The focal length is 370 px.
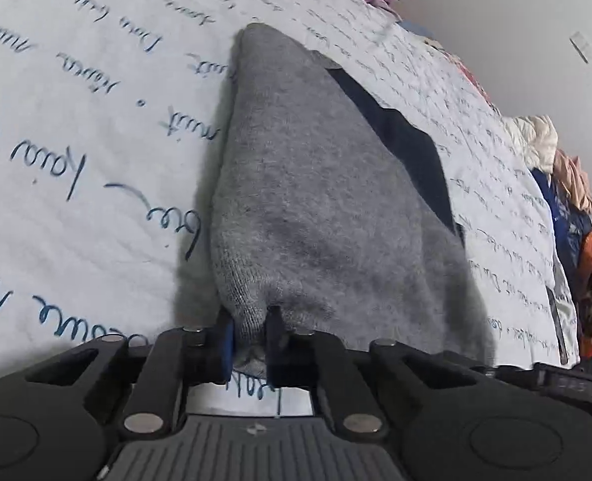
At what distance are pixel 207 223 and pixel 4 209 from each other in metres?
0.096

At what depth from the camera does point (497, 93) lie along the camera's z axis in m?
1.825

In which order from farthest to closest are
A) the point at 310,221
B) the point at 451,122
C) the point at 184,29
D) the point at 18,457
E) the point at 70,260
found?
the point at 451,122 > the point at 184,29 > the point at 310,221 > the point at 70,260 > the point at 18,457

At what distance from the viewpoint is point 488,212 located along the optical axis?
1.630 ft

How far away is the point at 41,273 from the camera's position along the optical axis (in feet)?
0.384

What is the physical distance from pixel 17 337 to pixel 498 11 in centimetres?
238.7

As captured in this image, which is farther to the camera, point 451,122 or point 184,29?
point 451,122

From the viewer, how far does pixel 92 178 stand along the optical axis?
14.8 cm

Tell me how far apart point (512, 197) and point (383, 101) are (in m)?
0.410

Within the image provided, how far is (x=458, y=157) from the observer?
20.41 inches

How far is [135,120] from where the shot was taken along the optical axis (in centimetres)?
17.8

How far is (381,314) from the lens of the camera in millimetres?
186

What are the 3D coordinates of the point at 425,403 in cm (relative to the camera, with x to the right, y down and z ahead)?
(2.7, 3.3, 6.7)

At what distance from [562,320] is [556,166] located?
24.14 inches

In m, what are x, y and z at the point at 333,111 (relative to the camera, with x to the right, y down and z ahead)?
(0.028, -0.091, 0.253)

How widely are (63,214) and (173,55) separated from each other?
146 millimetres

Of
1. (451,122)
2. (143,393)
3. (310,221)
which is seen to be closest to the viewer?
(143,393)

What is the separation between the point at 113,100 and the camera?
0.173 metres

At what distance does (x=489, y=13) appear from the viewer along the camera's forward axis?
1.642 m

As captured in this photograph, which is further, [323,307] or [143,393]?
[323,307]

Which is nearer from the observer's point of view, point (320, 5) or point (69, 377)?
point (69, 377)

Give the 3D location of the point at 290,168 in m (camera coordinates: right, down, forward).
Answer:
(-0.003, -0.037, 0.189)

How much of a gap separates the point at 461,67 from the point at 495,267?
1.186 m
